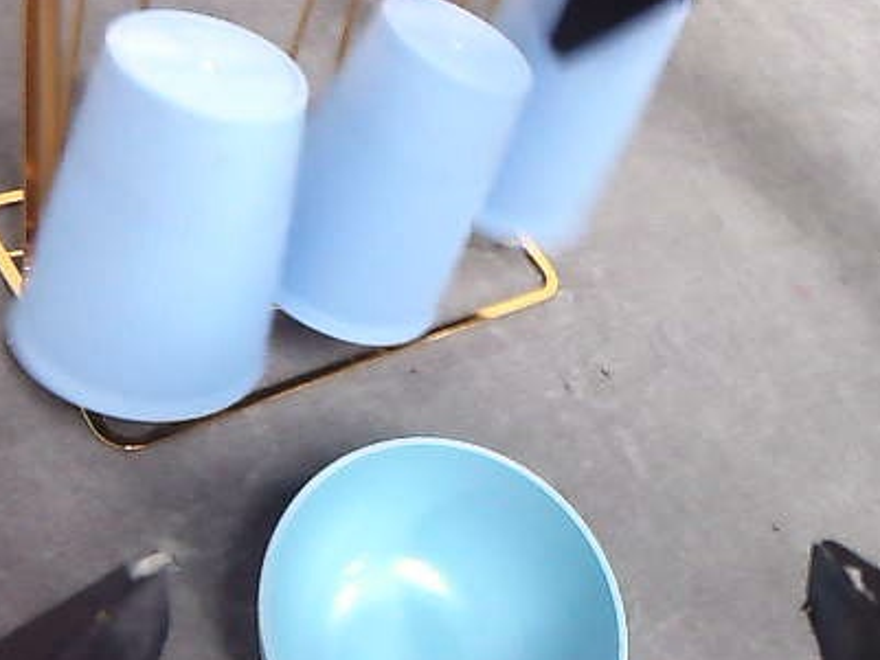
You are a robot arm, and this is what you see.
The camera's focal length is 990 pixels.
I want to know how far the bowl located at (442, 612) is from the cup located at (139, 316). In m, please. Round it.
Just about 0.15 m.

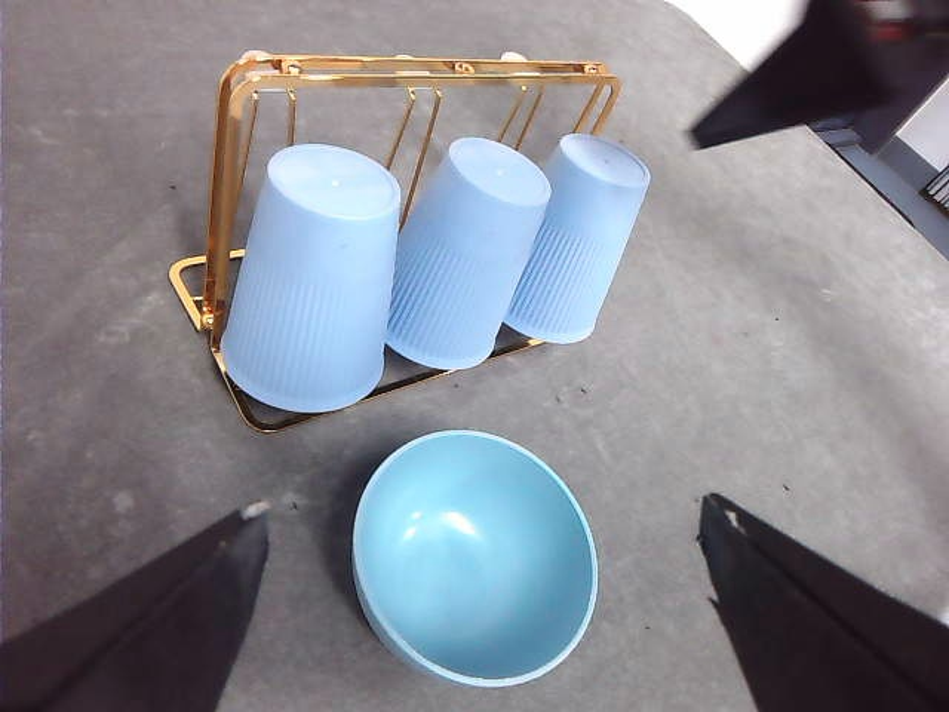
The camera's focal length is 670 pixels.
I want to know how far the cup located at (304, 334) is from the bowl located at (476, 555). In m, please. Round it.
Just about 0.15 m.

